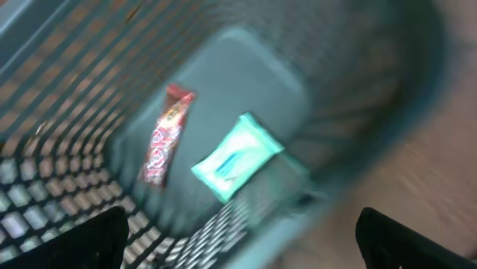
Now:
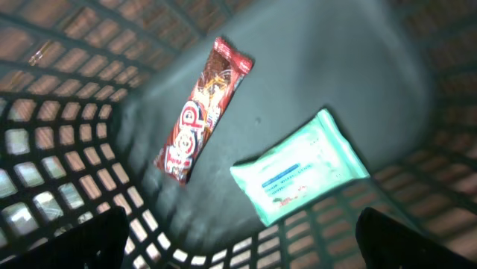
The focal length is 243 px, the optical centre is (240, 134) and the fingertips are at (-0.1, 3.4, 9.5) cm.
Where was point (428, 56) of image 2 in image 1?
[297, 69]
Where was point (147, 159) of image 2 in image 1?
[133, 176]
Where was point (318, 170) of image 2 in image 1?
[249, 153]
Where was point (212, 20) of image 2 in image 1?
[162, 75]
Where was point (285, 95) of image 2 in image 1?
[220, 110]
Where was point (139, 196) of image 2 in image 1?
[131, 203]
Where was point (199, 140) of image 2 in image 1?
[165, 153]
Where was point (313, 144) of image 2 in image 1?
[241, 137]
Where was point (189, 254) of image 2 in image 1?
[176, 238]
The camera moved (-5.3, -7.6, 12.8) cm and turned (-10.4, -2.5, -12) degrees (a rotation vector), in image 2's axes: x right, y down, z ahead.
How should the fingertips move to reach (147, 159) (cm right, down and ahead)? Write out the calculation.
Match in image 1: (133, 176)
Lens distortion: small
With the camera's turn undone = (133, 176) rotated by (10.4, 2.5, 12) degrees = (144, 110)
Disparity in y = 110 - 159 = -49 px
Pixels from centre = 110 - 134 = -24 px
Depth = (focal length * move down - pixels from centre * move ahead) / disparity = (243 * (-7.6) - (-24) * 12.8) / (-49) = (-1846.8 - (-307.2)) / (-49) = -1539.6 / (-49) = 31.4 cm
Right of the camera = (x - centre x) * depth / focal length = (147 - 240) * 31.4 / 243 = -12.0 cm
Down from the camera = (y - centre y) * depth / focal length = (159 - 134) * 31.4 / 243 = 3.2 cm
Offset = (right, down, depth) - fingertips = (-12.0, 3.2, 31.4) - (-0.1, 3.4, 9.5) = (-11.9, -0.2, 21.9) cm
Is that point where the fingertips would close? no
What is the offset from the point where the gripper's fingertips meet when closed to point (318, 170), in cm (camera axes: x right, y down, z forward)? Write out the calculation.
Match in image 1: (249, 153)
Lens distortion: small
With the camera's turn undone = (249, 153) rotated by (10.4, 2.5, 12) degrees = (260, 112)
Disparity in x = 260 - 318 = -58 px
Pixels from centre = 260 - 240 = 20 px
Depth = (focal length * move right - pixels from centre * move ahead) / disparity = (243 * (-5.3) - 20 * 12.8) / (-58) = (-1287.9 - 256) / (-58) = -1543.9 / (-58) = 26.6 cm
Right of the camera = (x - centre x) * depth / focal length = (318 - 240) * 26.6 / 243 = 8.5 cm
Down from the camera = (y - centre y) * depth / focal length = (170 - 134) * 26.6 / 243 = 3.9 cm
Offset = (right, down, depth) - fingertips = (8.5, 3.9, 26.6) - (-0.1, 3.4, 9.5) = (8.6, 0.5, 17.1) cm
Is that point where the fingertips would close? no
